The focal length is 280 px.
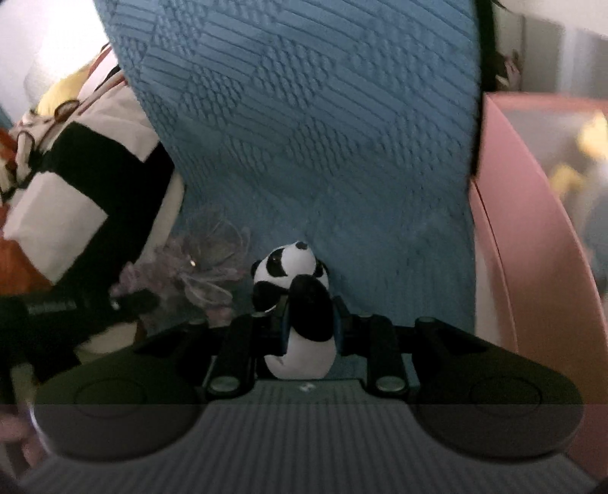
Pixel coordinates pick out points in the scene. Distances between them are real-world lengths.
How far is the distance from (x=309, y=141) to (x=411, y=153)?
3.49 inches

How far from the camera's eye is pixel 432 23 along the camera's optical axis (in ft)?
0.397

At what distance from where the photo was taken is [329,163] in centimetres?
25.1

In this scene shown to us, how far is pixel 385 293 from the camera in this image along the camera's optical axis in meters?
0.232

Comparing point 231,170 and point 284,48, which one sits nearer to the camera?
point 284,48

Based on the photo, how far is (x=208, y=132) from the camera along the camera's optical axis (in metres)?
0.261

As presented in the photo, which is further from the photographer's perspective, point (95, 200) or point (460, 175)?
point (95, 200)

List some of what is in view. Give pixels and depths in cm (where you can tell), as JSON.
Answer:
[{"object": "smooth pink box", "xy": [532, 227], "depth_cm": 12.0}, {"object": "small black-and-white plush panda toy", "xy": [294, 304]}]

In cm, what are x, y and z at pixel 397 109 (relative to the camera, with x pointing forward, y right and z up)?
(18.3, 6.3, 9.5)

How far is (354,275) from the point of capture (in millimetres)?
248

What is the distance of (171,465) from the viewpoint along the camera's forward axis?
32 millimetres

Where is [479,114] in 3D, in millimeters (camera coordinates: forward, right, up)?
(161, 119, 89)

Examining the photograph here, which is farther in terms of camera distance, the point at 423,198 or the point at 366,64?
the point at 423,198

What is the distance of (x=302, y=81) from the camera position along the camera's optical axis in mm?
191

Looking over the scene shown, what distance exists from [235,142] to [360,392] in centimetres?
26.1

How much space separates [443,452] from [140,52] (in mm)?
331

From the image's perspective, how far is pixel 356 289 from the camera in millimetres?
242

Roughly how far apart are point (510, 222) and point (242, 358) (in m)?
0.171
